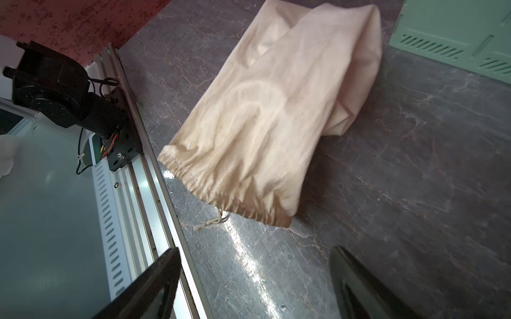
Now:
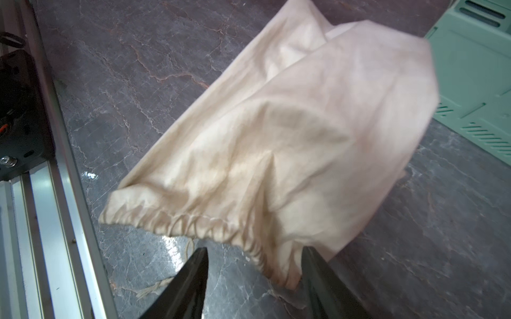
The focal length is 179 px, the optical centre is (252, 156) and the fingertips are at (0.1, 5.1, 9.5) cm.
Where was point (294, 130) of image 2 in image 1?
[255, 101]
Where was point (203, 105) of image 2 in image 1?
[208, 95]
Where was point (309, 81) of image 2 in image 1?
[264, 66]
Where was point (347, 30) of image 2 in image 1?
[303, 20]
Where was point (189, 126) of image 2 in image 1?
[203, 110]
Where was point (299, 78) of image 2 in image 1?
[259, 65]
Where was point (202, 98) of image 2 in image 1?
[207, 91]
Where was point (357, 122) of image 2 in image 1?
[290, 85]
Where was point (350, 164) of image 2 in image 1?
[288, 115]
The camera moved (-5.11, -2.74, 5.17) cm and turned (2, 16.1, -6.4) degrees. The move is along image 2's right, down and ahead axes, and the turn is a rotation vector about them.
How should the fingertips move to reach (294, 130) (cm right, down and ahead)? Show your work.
Match in image 1: (255, 101)
Lens distortion: small
Without the rotation = (255, 101) rotated by (-2, -16.1, 6.4) degrees = (210, 104)
Disparity in x = 210 − 294 = -84 px
Pixels from centre = 210 − 252 = -42 px
Depth = (focal length × move right − pixels from centre × move ahead) / disparity = (179 × (-5.11) − (-42) × 5.17) / (-84) = (-914.69 − (-217.14)) / (-84) = -697.55 / (-84) = 8.3 cm
Right of the camera = (x − centre x) × depth / focal length = (294 − 252) × 8.3 / 179 = 1.9 cm
Down from the camera = (y − centre y) × depth / focal length = (130 − 156) × 8.3 / 179 = -1.2 cm
Offset = (right, down, depth) − fingertips = (1.9, -1.2, 8.3) − (0.1, 5.1, 9.5) = (1.8, -6.3, -1.2) cm
Between the fingers? no
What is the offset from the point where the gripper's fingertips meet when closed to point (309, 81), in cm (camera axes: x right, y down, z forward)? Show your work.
Match in image 1: (264, 66)
Lens distortion: small
Without the rotation = (264, 66) rotated by (-2, -16.1, 6.4) degrees = (223, 72)
Disparity in x = 223 − 309 = -86 px
Pixels from centre = 223 − 252 = -29 px
Depth = (focal length × move right − pixels from centre × move ahead) / disparity = (179 × (-5.11) − (-29) × 5.17) / (-86) = (-914.69 − (-149.93)) / (-86) = -764.76 / (-86) = 8.9 cm
Right of the camera ≈ 2.9 cm
Down from the camera ≈ -3.5 cm
Offset = (right, down, depth) − fingertips = (2.9, -3.5, 8.9) − (0.1, 5.1, 9.5) = (2.8, -8.6, -0.6) cm
Between the fingers? no
